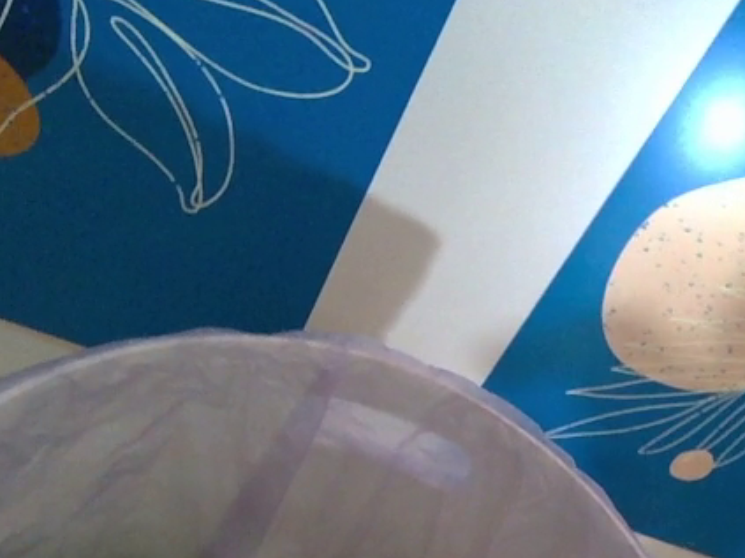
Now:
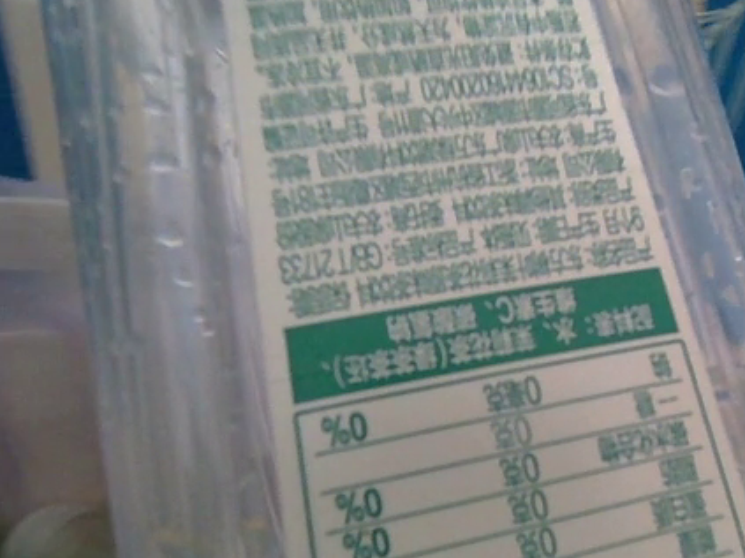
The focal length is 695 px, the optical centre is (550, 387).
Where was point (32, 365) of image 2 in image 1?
[312, 473]
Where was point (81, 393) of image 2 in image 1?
[328, 502]
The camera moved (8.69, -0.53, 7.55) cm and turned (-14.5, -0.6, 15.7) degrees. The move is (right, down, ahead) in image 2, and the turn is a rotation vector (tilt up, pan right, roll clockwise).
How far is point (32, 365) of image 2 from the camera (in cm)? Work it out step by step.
In image 1: (312, 473)
Lens distortion: too large to triangulate
Depth ≈ 25.3 cm
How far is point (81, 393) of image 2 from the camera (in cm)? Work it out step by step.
In image 1: (328, 502)
Lens distortion: small
Corrected for the turn = (328, 502) rotated by (14.5, 0.6, -15.7) degrees = (355, 381)
Disparity in x = 355 - 81 = 274 px
Pixels from centre = 355 - 550 = -195 px
Depth = (focal length × move right - pixels from centre × move ahead) / disparity = (695 × 8.69 - (-195) × 7.55) / 274 = (6039.55 - (-1472.25)) / 274 = 7511.8 / 274 = 27.4 cm
